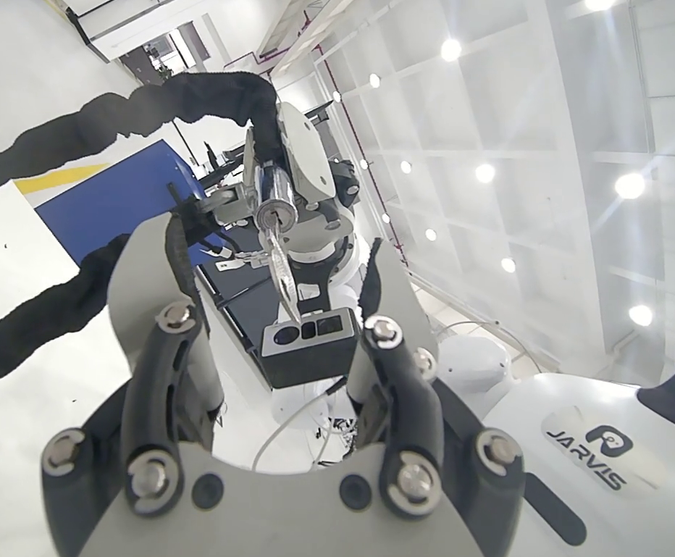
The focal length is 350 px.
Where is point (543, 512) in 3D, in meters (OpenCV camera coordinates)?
(0.183, 0.208, 0.336)

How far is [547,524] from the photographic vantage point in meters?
0.329

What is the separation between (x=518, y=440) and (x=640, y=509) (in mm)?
112

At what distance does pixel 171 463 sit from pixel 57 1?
17.851 ft

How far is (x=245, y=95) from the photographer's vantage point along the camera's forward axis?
16.6 centimetres

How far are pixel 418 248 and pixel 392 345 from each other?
22.249 feet

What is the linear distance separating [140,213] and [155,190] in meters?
0.087

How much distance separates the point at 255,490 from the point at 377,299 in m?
0.063

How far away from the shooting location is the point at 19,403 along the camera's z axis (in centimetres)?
32.7

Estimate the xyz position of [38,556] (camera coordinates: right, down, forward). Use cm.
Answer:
(-26.1, 25.0, 26.9)

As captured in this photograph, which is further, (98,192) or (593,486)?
(98,192)

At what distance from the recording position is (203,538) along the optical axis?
0.175 feet

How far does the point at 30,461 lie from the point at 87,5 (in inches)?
205.25

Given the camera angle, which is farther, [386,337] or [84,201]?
[84,201]

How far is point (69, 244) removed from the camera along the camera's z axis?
3.128 feet

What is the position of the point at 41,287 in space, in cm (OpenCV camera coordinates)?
(-43.4, 1.6, 44.9)

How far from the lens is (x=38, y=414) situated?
0.344 metres

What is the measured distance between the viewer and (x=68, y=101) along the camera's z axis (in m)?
2.429

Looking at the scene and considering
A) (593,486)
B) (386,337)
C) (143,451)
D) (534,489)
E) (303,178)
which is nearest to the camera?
(143,451)

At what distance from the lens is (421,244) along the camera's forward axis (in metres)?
6.545

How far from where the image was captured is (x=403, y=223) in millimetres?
6732

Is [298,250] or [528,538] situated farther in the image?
[528,538]

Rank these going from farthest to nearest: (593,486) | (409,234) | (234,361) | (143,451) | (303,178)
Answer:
(409,234) → (234,361) → (593,486) → (303,178) → (143,451)
